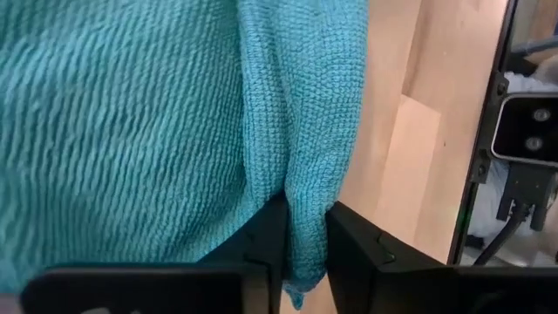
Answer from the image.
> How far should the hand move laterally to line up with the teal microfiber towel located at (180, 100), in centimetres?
Left by 4.2 centimetres
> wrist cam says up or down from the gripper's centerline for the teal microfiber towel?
Up
